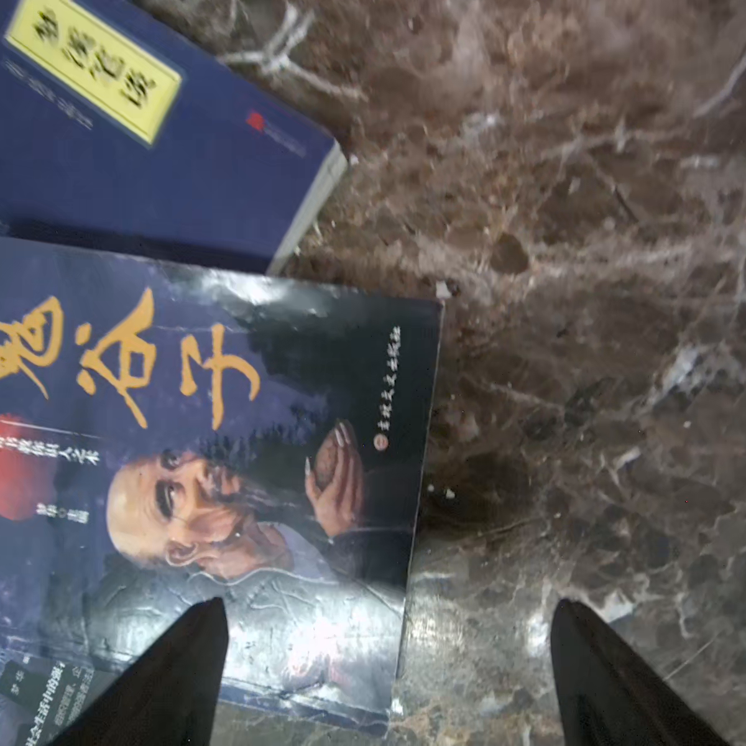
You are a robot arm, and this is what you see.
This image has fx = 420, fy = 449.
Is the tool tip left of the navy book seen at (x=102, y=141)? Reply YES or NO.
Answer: NO
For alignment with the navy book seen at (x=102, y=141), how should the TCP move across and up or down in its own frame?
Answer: 0.124 meters left; 0.095 meters up
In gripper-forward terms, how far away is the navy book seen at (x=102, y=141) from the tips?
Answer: 0.153 meters
